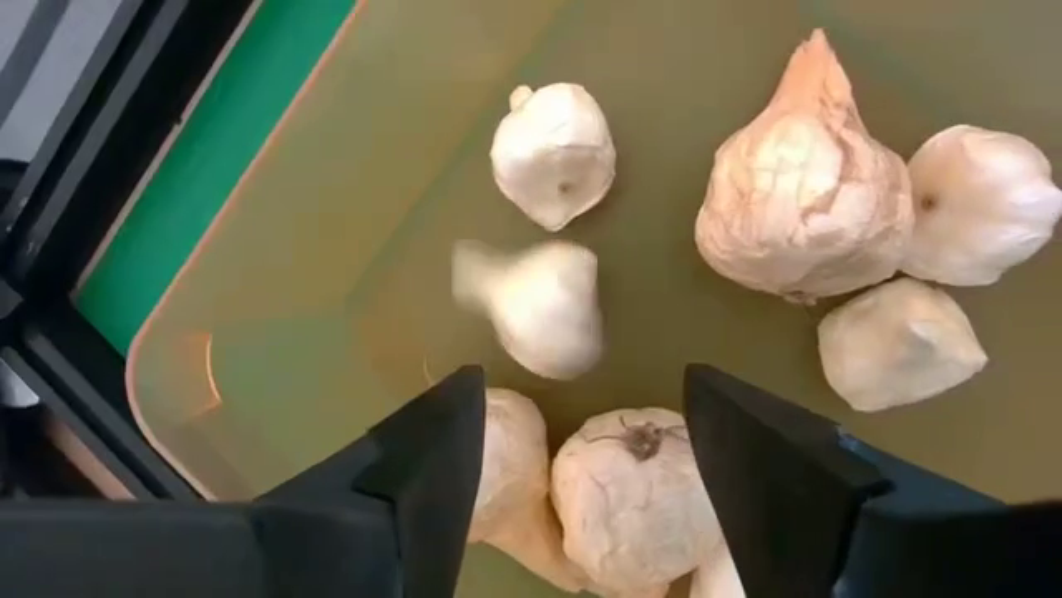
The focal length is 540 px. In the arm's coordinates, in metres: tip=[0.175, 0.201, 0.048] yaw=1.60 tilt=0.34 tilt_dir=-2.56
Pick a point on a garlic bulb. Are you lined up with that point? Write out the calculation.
Garlic bulb: pixel (540, 308)
Where the gripper would land: (600, 363)
Error right in the picture: about -0.016 m
Error up in the picture: about 0.016 m
Picture right, in the arm's axes = (cos(yaw), sin(yaw)) = (cos(1.60), sin(1.60)) = (-0.029, 1.000)
Picture up, in the arm's axes = (-sin(yaw), cos(yaw)) = (-1.000, -0.029)
Move = error right * picture right + error up * picture up = -0.016 * (-0.029, 1.000) + 0.016 * (-1.000, -0.029) = (-0.016, -0.016) m
New position = tip + move = (0.175, 0.201) + (-0.016, -0.016) = (0.159, 0.185) m
Distance to move = sqrt((-0.016)^2 + (-0.016)^2) = 0.023 m
Lined up (within 0.02 m)? 0.023 >= 0.02, so no
